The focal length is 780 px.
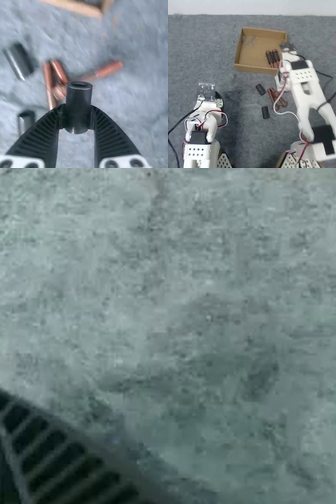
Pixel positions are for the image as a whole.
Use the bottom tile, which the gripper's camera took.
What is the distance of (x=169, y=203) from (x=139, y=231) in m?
0.012

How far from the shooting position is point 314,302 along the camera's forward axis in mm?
200

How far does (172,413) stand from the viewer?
18.5cm

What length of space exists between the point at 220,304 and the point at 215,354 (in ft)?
0.044

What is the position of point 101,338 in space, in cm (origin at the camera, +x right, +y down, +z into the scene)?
(-1.6, 0.1, 19.1)

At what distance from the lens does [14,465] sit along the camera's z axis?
109 millimetres

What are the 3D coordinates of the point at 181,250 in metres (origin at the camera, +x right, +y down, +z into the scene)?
(0.003, -0.022, 0.203)

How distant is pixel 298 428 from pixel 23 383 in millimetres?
64

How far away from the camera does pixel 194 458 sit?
0.594ft

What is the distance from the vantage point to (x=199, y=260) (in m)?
0.202

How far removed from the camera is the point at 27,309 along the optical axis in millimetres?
192

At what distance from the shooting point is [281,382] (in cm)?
19.1

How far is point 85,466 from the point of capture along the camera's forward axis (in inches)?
4.28

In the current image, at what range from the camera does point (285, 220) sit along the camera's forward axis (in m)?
0.209

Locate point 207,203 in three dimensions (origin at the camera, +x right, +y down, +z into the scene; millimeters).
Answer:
(10, -35, 209)
